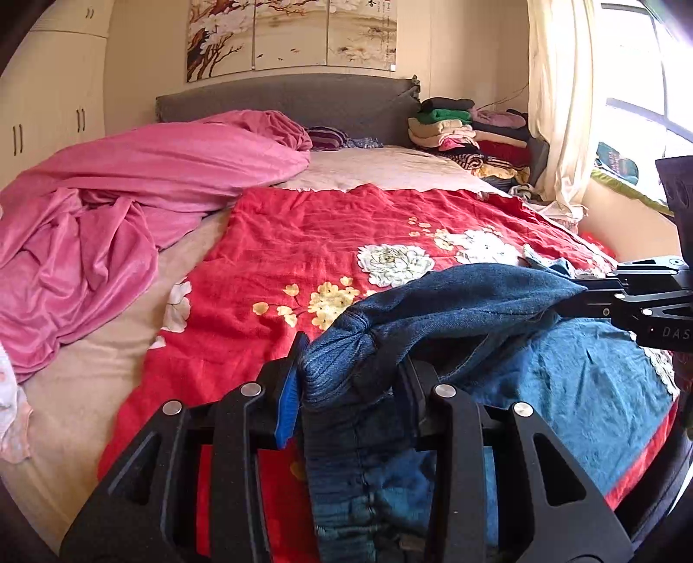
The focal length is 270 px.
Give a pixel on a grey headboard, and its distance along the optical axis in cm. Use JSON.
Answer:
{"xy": [286, 104], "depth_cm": 166.2}

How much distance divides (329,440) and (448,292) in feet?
0.388

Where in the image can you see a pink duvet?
(108, 208)

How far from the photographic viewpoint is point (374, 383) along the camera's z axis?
0.097 m

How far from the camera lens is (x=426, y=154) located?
1.499 metres

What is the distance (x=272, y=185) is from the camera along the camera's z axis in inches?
31.39

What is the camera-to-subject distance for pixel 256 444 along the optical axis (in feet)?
0.202

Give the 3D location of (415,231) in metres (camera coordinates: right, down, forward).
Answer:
(0.125, -0.080, 0.466)

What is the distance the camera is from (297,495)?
126mm

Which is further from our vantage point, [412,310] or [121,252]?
[121,252]

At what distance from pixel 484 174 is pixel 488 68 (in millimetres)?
1489

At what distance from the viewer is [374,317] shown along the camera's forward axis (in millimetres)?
112

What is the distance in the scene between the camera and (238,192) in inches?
23.81

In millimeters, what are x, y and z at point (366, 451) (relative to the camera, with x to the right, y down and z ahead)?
(13, 111, 143)

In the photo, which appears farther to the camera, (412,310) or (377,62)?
(377,62)

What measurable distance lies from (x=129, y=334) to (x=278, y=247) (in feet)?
0.842

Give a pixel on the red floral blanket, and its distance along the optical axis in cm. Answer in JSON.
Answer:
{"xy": [303, 243], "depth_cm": 42.6}

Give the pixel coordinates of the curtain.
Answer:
(559, 100)

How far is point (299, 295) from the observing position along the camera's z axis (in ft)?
0.993

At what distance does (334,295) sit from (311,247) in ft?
0.376

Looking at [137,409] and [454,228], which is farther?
[454,228]
